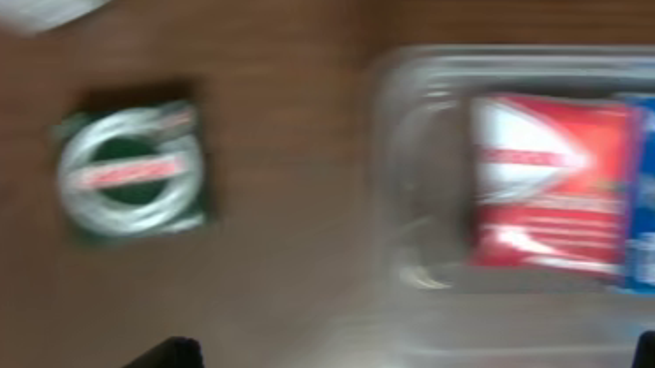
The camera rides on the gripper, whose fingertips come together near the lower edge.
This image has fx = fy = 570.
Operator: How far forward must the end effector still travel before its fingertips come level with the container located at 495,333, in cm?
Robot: Around 17.1 cm
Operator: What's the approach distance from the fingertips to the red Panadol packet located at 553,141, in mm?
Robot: Around 166 mm
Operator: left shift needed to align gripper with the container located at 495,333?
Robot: Nope
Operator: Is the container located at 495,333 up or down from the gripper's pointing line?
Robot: Down
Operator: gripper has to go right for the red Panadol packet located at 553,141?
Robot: Yep
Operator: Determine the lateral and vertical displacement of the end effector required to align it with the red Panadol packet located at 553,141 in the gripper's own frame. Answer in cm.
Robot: 6.8 cm right / 3.4 cm down
